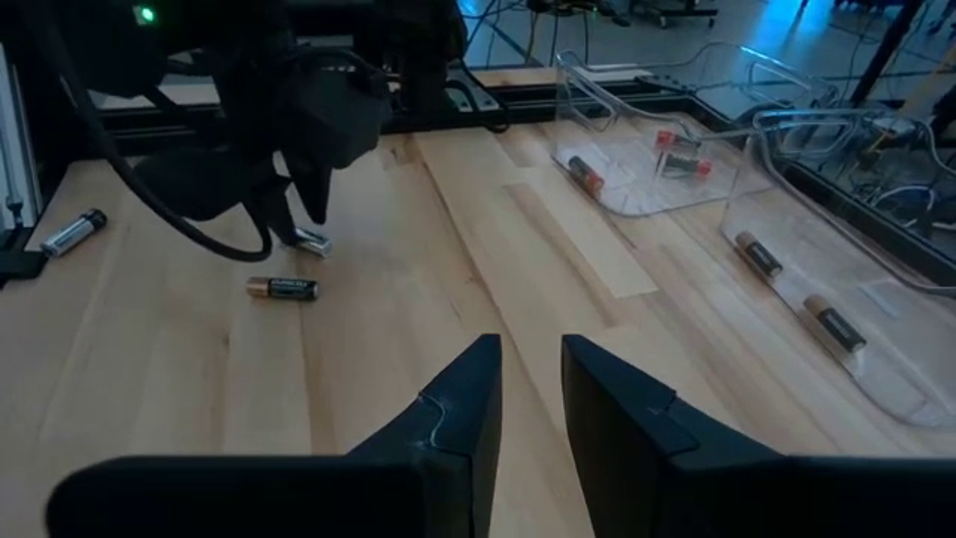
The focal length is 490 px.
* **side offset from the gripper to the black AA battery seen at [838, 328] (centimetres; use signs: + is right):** +25.5
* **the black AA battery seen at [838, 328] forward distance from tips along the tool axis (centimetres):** 22.5
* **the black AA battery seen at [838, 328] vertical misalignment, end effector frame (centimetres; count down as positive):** +11.0
